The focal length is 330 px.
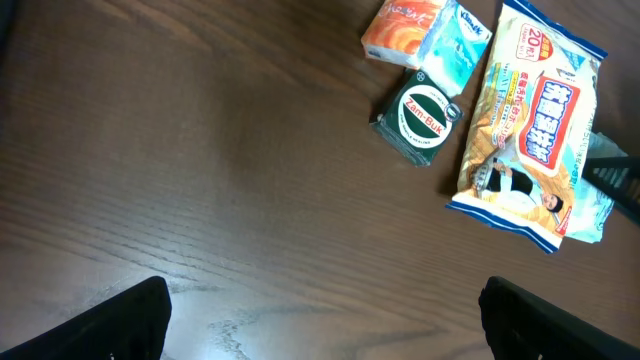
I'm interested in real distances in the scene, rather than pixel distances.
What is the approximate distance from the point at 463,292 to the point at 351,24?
0.916 ft

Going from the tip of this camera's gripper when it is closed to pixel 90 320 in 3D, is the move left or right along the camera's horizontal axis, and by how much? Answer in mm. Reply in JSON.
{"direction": "left", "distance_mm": 47}

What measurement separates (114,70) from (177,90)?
46mm

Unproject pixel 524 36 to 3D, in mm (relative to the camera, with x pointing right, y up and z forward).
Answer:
(190, 136, 302)

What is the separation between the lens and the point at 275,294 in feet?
0.898

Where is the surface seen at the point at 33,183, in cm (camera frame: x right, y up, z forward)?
(-20.5, -0.2, 22.8)

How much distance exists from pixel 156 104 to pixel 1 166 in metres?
0.109

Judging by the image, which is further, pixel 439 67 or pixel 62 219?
pixel 439 67

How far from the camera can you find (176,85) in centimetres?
25.2

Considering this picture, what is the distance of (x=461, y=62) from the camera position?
0.938 ft

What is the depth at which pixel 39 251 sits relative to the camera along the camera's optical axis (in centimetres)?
22.9

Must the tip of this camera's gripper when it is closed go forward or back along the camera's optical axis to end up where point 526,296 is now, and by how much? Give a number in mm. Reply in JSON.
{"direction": "back", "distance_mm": 18}

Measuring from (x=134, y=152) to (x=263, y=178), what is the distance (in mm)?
99

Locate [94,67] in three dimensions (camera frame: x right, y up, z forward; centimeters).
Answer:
(-16.8, 8.4, 23.7)

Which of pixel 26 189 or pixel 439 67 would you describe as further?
pixel 439 67

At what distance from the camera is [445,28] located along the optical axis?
0.906ft

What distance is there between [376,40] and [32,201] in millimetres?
285

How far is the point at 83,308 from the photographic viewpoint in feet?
0.775

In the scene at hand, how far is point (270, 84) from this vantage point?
0.891 ft

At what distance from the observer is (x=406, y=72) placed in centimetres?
29.8

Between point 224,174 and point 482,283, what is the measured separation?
0.902 feet

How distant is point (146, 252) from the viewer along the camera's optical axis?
24.7 centimetres

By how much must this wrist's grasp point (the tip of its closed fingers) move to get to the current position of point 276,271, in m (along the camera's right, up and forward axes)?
(-0.038, -0.043, 0.179)

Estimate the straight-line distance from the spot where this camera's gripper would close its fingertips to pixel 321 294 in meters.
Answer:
0.200

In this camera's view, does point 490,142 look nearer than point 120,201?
No
